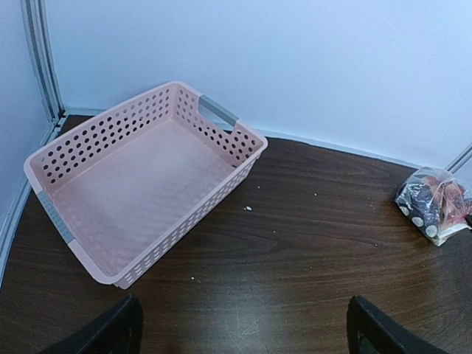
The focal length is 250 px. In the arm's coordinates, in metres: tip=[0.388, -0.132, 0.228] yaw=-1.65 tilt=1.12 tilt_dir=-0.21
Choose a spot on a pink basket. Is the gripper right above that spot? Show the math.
Pink basket: pixel (185, 222)
Going straight down, the gripper lands at: (198, 337)
Gap right in the image ≈ -0.031 m
Gap up in the image ≈ 0.123 m
Image right, in the arm's axes = (cos(yaw), sin(yaw)) = (cos(-1.65), sin(-1.65)) = (-0.079, -0.997)
Image up, in the arm's axes = (-sin(yaw), cos(yaw)) = (0.997, -0.079)
Move = gap right × image right + gap up × image up = -0.031 × (-0.079, -0.997) + 0.123 × (0.997, -0.079) = (0.125, 0.021) m
New position = tip + move = (0.388, -0.132) + (0.125, 0.021) = (0.513, -0.111) m
Length of the move = √(0.125² + 0.021²) = 0.127 m
Lined up (within 0.02 m)? 0.127 ≥ 0.02, so no
